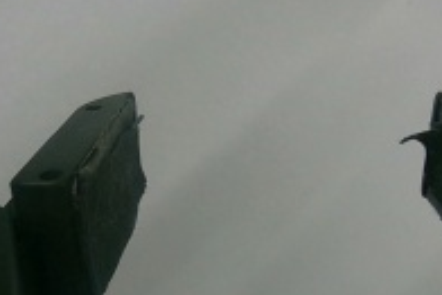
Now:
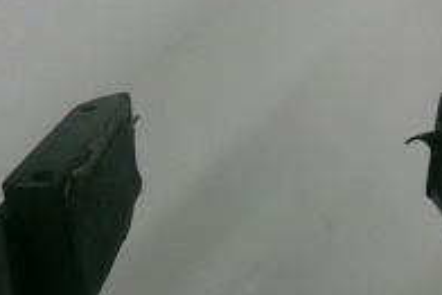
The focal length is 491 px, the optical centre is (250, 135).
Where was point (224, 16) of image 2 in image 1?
[278, 109]
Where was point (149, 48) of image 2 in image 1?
[205, 139]
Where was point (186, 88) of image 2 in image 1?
[241, 182]
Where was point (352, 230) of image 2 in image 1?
out of view
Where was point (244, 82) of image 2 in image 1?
[299, 176]
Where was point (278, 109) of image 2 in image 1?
[332, 205]
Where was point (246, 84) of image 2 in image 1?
[301, 179]
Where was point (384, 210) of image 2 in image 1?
out of view
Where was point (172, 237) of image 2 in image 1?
out of view
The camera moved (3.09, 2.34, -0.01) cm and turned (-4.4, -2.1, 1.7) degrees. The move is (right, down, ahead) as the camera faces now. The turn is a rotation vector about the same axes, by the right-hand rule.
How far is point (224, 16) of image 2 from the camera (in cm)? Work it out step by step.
Match in image 1: (278, 109)
Lens distortion: small
With the camera's turn undone = (278, 109) rotated by (4.4, 2.1, -1.7) degrees = (295, 70)
Parallax in x = 295 − 224 = 71 px
Pixels from centre = 295 − 250 = 45 px
Depth = (focal length × move right − pixels from centre × move ahead) ÷ parallax = (491 × 3.09 − 45 × (-0.01)) ÷ 71 = (1517.19 − (-0.45)) ÷ 71 = 1517.64 ÷ 71 = 21.4 cm
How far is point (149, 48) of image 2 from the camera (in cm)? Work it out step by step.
Match in image 1: (205, 139)
Lens distortion: small
With the camera's turn undone = (205, 139) rotated by (4.4, 2.1, -1.7) degrees = (223, 102)
Parallax in x = 223 − 149 = 74 px
Pixels from centre = 223 − 250 = -27 px
Depth = (focal length × move right − pixels from centre × move ahead) ÷ parallax = (491 × 3.09 − (-27) × (-0.01)) ÷ 74 = (1517.19 − 0.27) ÷ 74 = 1516.92 ÷ 74 = 20.5 cm
